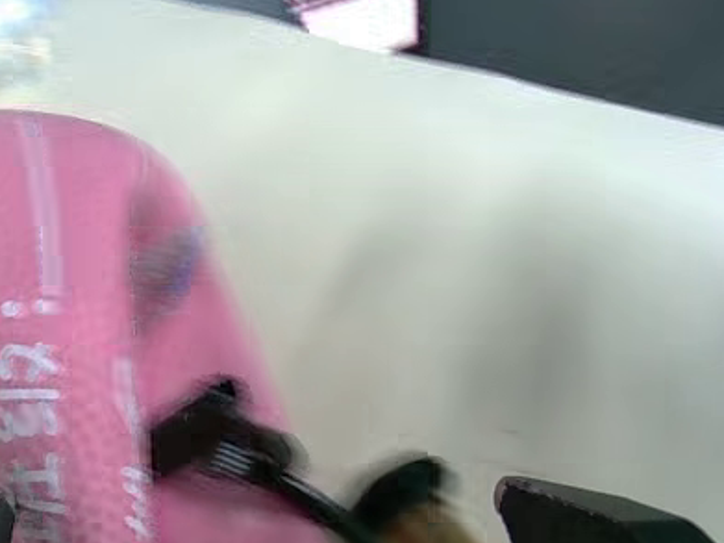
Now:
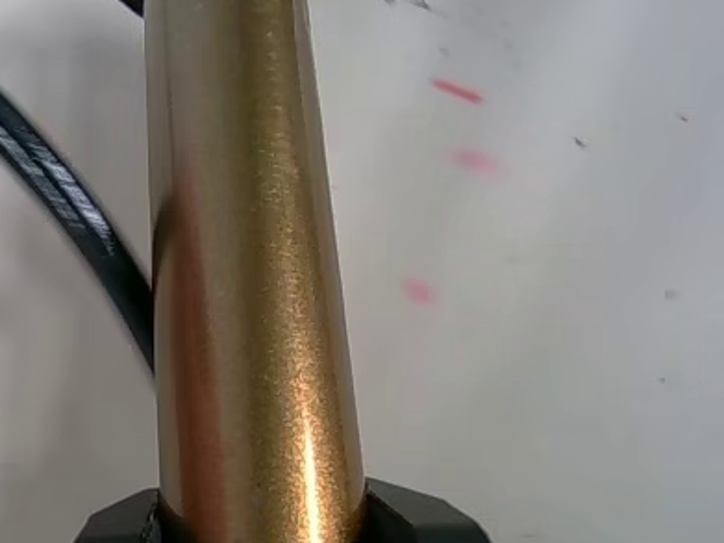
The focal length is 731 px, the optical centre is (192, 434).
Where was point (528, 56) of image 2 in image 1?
[562, 477]
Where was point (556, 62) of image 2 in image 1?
[577, 480]
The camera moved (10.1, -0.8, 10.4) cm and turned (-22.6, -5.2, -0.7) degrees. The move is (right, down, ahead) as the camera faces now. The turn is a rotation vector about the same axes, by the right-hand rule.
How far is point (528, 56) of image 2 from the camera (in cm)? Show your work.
Match in image 1: (562, 477)
Lens distortion: small
With the camera's turn undone = (562, 477) rotated by (22.6, 5.2, 0.7) degrees = (676, 179)
Parallax in x = 676 - 528 = 148 px
Pixels from centre = 676 - 192 = 484 px
Depth = (focal length × move right - pixels from centre × move ahead) / parallax = (731 × 10.1 - 484 × 10.4) / 148 = (7383.1 - 5033.6) / 148 = 2349.5 / 148 = 15.9 cm
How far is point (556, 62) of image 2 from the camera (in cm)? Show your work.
Match in image 1: (577, 480)
Lens distortion: too large to triangulate
Depth ≈ 15.9 cm
